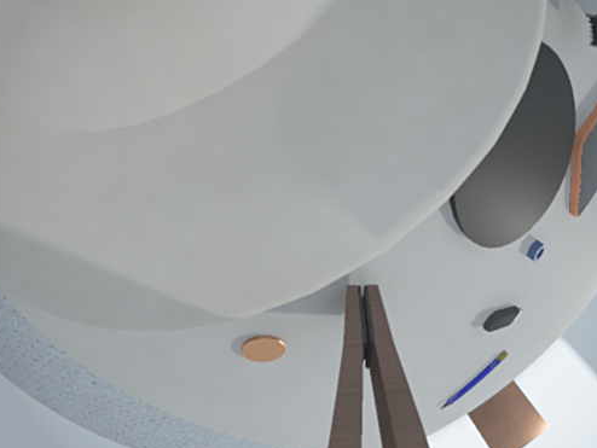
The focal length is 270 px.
Where along the depth axis is the coaster at pixel (521, 161), counting from the camera, in centimetres? A rough figure will do. Don't use digits.
eight centimetres
Estimate the distance from the camera to the nut at pixel (534, 250). Measure in centimetres. A rough figure will do. Don't use digits.
eleven centimetres
What's the distance to the coin at pixel (264, 348) from the camera position, in centimetres? A rough figure will do. Don't use digits.
eleven centimetres
please estimate depth for the plug at pixel (502, 318)
Measure in centimetres. A rough figure will do. Don't use digits.
fourteen centimetres
Which one's nearer, the pen at pixel (476, 379) or the surface at (537, 168)?
the surface at (537, 168)
Need the closer of the surface at (283, 441) and the surface at (528, 207) to the camera.
the surface at (528, 207)
the depth at the surface at (521, 168), in centimetres? A rough figure will do. Don't use digits.
eight centimetres
Looking at this photo, what's the depth of the surface at (544, 184), in centimetres? A rough figure will do. Don't use digits.
nine centimetres
